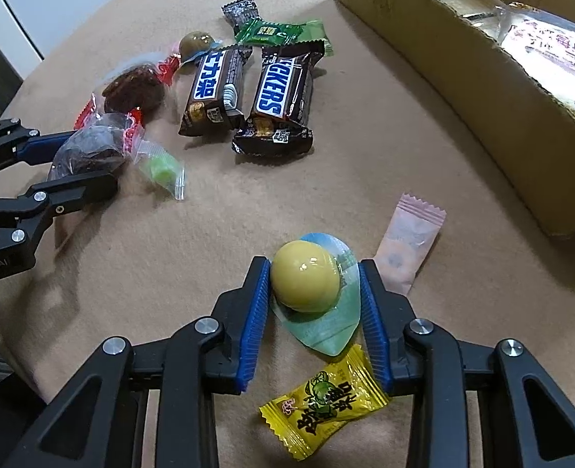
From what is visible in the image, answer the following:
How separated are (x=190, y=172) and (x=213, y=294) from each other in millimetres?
68

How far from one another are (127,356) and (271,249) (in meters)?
0.08

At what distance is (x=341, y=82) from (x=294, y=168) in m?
0.07

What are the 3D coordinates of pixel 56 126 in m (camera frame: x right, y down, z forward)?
(-0.200, -0.081, 0.199)

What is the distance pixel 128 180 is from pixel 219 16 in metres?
0.17

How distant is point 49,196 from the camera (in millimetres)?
125

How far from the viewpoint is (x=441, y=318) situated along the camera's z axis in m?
0.12

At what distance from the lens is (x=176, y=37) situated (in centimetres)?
21.5

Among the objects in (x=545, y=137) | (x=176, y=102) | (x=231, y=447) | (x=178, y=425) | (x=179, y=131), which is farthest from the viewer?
(x=176, y=102)

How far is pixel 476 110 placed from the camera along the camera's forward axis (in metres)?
0.13

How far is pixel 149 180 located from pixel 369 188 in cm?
11.9

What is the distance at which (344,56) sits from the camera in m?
0.18

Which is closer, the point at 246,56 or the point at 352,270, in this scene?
the point at 352,270

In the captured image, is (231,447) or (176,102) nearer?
(231,447)

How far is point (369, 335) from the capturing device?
0.310ft

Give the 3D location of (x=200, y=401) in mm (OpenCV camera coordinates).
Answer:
(-19, 37, 59)

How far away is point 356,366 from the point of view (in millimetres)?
112

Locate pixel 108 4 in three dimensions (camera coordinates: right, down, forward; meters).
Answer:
(-0.264, -0.303, 0.291)

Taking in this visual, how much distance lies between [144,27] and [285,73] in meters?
0.20

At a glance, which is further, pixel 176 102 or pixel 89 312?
pixel 176 102

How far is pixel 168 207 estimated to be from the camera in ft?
0.51

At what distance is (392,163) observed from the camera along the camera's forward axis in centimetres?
14.7

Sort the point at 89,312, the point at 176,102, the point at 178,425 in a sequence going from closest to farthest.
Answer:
the point at 178,425
the point at 89,312
the point at 176,102
